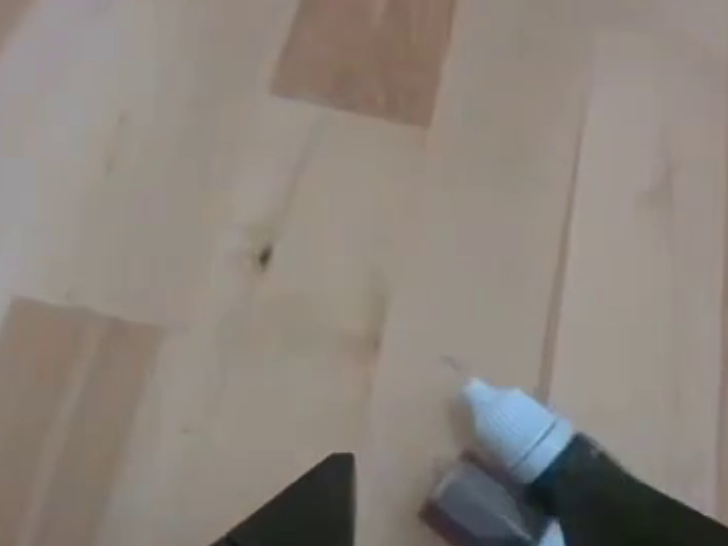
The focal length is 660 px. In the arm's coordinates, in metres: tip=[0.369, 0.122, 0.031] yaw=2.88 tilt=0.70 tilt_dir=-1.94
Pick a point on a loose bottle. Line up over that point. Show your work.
Loose bottle: pixel (493, 526)
Going straight down, the gripper lands at: (424, 509)
Error right in the image: about 0.014 m
Error up in the image: about -0.005 m
Image right, in the arm's axes = (cos(yaw), sin(yaw)) = (cos(2.88), sin(2.88)) = (-0.966, 0.259)
Image up, in the arm's axes = (-sin(yaw), cos(yaw)) = (-0.259, -0.966)
Move = error right * image right + error up * image up = 0.014 * (-0.966, 0.259) + (-0.005) * (-0.259, -0.966) = (-0.012, 0.008) m
Goal = tip + move = (0.369, 0.122) + (-0.012, 0.008) = (0.357, 0.130) m
Distance to move = sqrt((-0.012)^2 + 0.008^2) = 0.014 m
Lined up already (within 0.02 m)? 0.014 < 0.02, so yes
